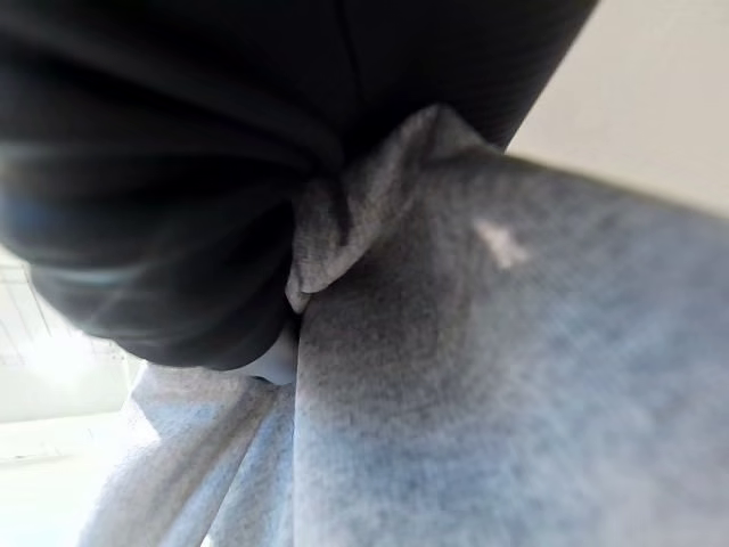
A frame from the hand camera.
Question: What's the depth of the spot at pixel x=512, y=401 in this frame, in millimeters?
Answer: 73mm.

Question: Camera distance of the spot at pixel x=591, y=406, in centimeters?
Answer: 6.6cm.

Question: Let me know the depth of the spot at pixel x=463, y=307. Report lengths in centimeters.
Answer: 8.3cm.

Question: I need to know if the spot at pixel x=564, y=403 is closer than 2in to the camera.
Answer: No.

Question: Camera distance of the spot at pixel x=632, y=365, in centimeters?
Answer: 6.5cm.

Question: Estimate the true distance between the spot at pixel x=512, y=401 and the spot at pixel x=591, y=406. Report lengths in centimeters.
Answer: 1.4cm.

